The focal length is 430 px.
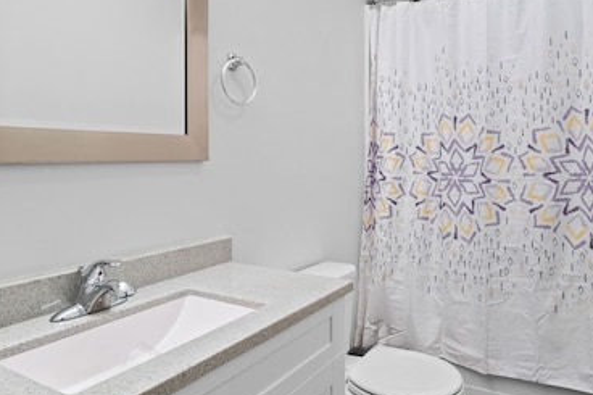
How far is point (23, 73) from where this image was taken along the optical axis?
1.08 m

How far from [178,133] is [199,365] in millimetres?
770

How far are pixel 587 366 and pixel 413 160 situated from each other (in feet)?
3.89

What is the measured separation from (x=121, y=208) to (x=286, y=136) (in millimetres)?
714

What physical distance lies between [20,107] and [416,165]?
5.18ft

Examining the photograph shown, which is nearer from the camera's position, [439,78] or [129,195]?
[129,195]

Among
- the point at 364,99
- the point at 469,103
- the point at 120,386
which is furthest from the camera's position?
the point at 364,99

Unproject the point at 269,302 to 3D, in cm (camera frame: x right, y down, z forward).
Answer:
(-5, 25, 108)

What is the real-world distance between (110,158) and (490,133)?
60.0 inches

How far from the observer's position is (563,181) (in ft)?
5.58

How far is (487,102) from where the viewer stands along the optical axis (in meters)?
1.87

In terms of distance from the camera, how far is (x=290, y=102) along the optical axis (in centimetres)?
178

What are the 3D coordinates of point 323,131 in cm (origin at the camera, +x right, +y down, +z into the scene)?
(13, -31, 198)

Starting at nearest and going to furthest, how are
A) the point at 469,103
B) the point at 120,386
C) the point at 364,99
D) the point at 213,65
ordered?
the point at 120,386 → the point at 213,65 → the point at 469,103 → the point at 364,99

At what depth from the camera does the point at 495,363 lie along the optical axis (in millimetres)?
1958

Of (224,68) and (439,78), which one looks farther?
(439,78)

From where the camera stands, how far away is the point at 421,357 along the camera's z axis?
1723 millimetres

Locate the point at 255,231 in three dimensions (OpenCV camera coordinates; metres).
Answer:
(-0.13, 0.12, 1.64)

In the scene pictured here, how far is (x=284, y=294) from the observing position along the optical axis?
1.13 metres

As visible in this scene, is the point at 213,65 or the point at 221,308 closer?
the point at 221,308

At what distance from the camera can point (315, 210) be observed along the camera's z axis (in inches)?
76.5

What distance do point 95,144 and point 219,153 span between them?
0.40m

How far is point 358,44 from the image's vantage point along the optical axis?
7.27 feet
